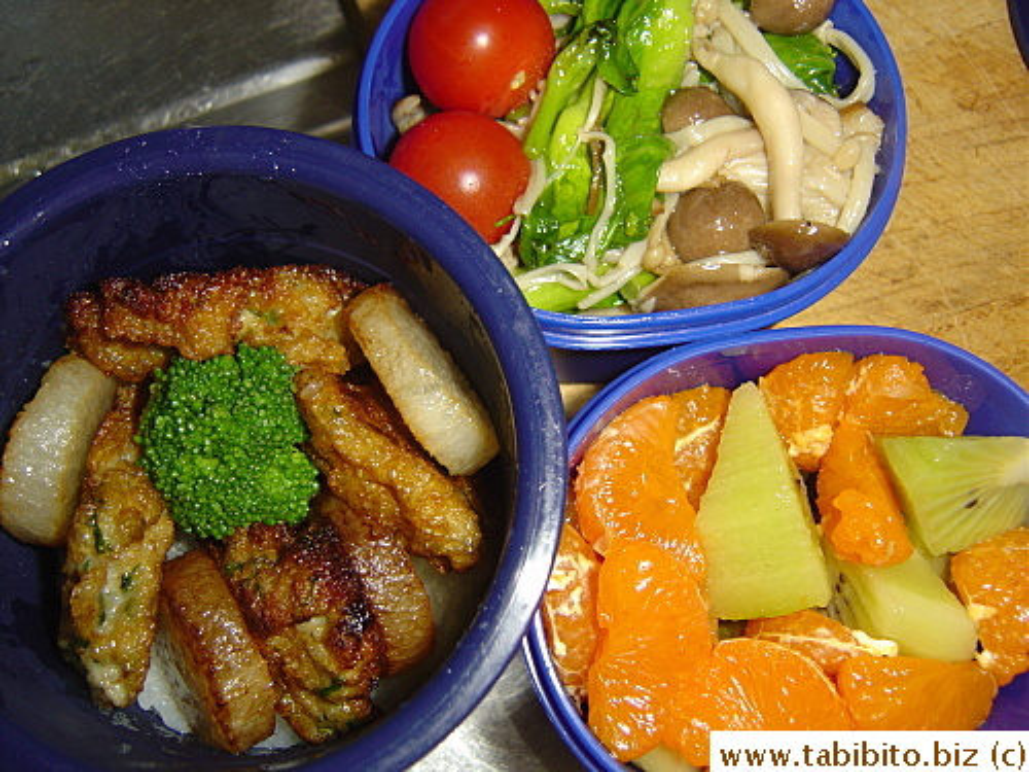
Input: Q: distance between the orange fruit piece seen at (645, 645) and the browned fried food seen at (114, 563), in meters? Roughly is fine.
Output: 0.10 m.
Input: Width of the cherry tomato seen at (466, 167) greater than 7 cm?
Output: No.
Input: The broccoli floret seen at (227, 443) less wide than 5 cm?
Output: Yes.
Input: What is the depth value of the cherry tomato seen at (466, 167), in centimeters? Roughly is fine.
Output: 31 cm.
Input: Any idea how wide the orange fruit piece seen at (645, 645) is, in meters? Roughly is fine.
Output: 0.02 m.
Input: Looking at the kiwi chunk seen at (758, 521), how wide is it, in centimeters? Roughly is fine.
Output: 2 cm.
